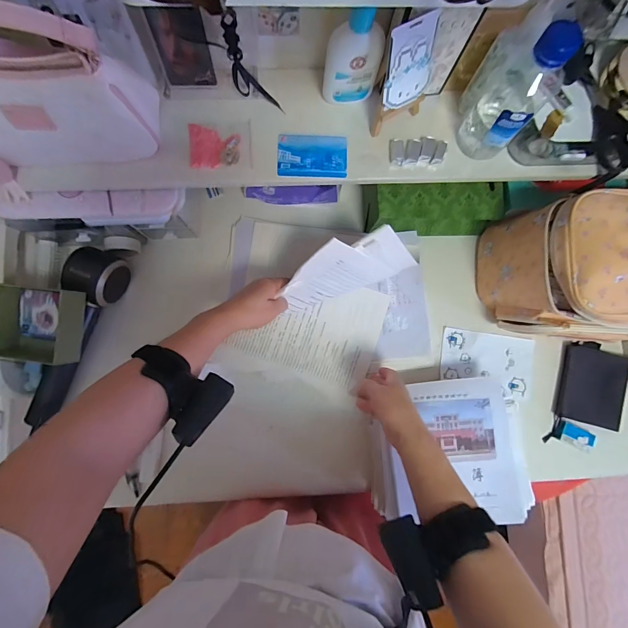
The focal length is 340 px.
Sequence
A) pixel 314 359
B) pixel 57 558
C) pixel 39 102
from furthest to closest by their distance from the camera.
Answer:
1. pixel 314 359
2. pixel 39 102
3. pixel 57 558

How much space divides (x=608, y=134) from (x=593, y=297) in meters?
0.177

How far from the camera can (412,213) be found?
1.647 feet

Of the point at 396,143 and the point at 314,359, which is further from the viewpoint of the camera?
the point at 314,359

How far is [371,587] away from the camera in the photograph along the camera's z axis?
35.9cm

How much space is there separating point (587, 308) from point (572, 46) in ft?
0.874

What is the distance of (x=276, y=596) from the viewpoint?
0.280 meters

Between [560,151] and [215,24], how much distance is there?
1.340 ft

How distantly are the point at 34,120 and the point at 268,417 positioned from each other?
0.450m

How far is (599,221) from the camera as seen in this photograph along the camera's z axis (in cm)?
39.2

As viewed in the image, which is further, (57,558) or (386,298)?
(386,298)

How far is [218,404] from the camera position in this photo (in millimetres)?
357

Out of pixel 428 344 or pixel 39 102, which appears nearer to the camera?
pixel 39 102

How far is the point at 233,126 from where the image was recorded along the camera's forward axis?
0.422 metres

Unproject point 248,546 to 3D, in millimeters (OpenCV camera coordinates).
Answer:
(-74, 260, 383)

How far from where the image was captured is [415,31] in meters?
0.329

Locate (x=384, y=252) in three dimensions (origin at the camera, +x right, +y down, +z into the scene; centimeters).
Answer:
(9.1, -8.0, 44.2)

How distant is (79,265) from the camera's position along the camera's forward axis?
465 millimetres

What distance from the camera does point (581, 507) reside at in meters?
0.800

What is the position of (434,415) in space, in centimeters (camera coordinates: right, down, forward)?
(17.1, 14.3, 48.6)

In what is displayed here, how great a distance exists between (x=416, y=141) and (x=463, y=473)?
1.447 feet

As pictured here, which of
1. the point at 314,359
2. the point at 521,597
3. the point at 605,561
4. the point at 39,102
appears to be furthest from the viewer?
the point at 605,561

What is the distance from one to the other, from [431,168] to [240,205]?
29.5 cm
